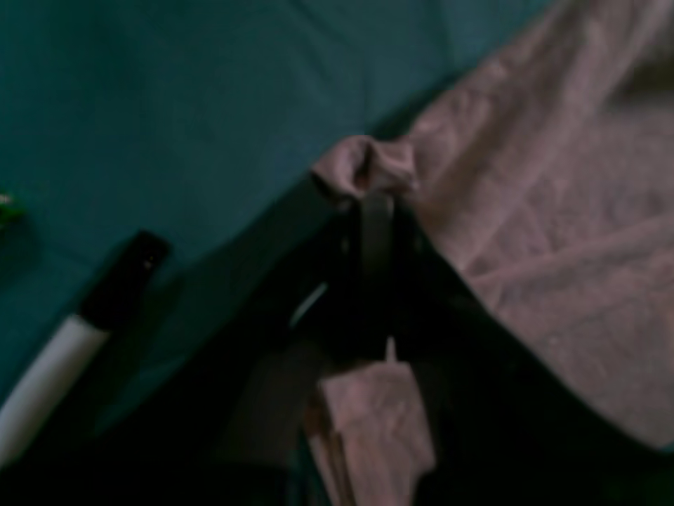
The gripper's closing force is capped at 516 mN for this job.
Is the separation between the point at column 388, row 393 and the camera under 9.6 centimetres? Answer yes or no.
No.

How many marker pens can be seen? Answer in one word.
One

Which of the point at column 623, row 407 and the white-black marker seen at column 57, row 367 is at the front, depth-wise?
The white-black marker seen at column 57, row 367.

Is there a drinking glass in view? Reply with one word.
No

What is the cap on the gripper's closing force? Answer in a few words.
516 mN

Let me know whether the point at column 447, row 161 is farther from the camera than 10 centimetres. Answer yes or no.
Yes.

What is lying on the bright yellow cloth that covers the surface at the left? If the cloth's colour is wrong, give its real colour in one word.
Teal

